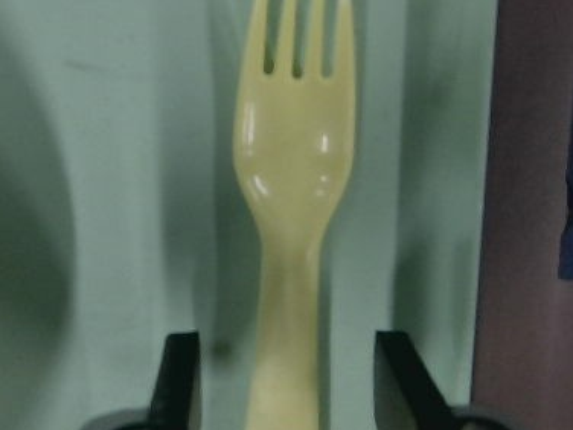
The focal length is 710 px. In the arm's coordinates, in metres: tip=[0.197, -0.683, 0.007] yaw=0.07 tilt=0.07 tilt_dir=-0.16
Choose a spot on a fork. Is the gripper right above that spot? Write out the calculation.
Fork: pixel (294, 109)
Going straight down, the gripper lands at: (287, 377)
Gap right in the picture: about 0.001 m
Gap up in the picture: about 0.061 m
Picture right, in the arm's axes = (cos(yaw), sin(yaw)) = (cos(0.07), sin(0.07)) = (0.998, 0.070)
Picture up, in the arm's axes = (-sin(yaw), cos(yaw)) = (-0.070, 0.998)
Move = gap right * picture right + gap up * picture up = 0.001 * (0.998, 0.070) + 0.061 * (-0.070, 0.998) = (-0.003, 0.061) m
Target = tip + move = (0.197, -0.683) + (-0.003, 0.061) = (0.194, -0.622) m
Distance to move = sqrt((-0.003)^2 + 0.061^2) = 0.061 m
Lined up (within 0.02 m)? 0.061 >= 0.02, so no
